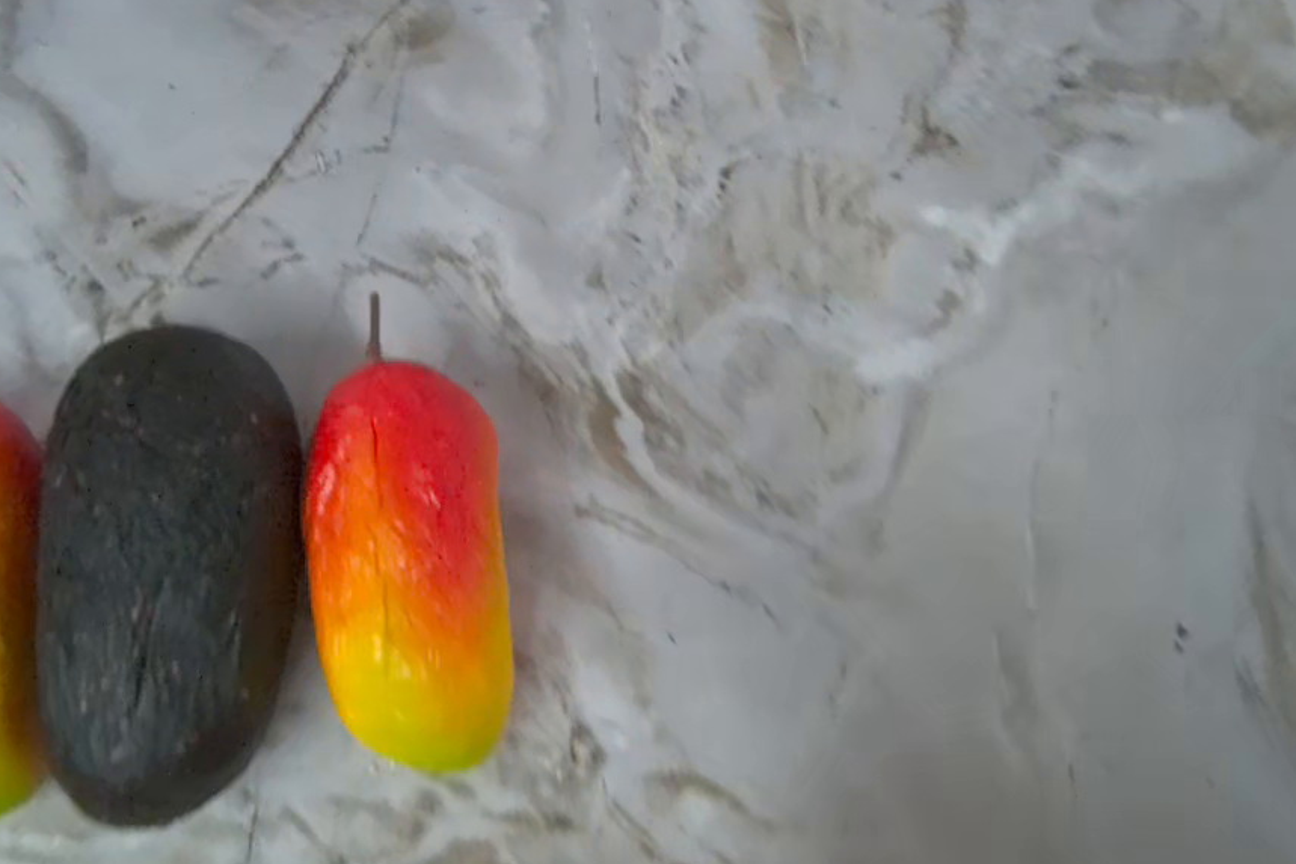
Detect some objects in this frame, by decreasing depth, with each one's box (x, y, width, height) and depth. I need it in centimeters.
red yellow mango: [305, 299, 209, 476]; 19.8 cm
dark avocado: [36, 326, 267, 500]; 18.5 cm

